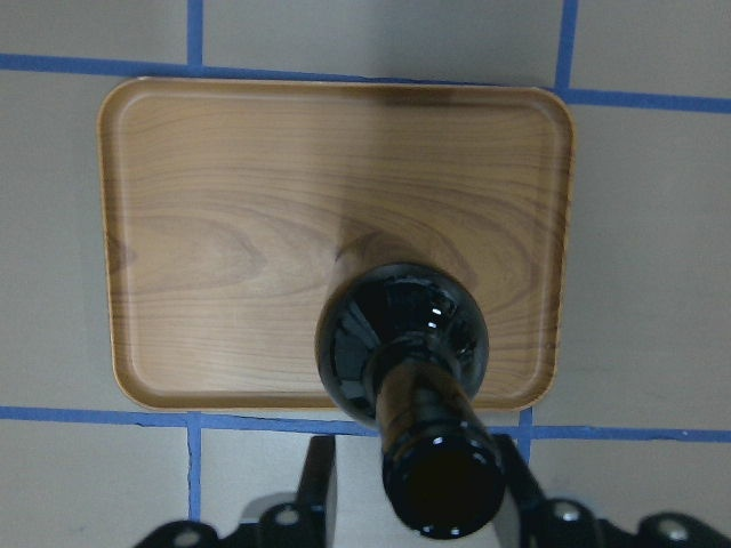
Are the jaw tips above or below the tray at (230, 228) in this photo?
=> below
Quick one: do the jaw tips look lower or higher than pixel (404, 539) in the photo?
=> higher
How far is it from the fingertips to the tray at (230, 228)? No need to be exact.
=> ~241 mm
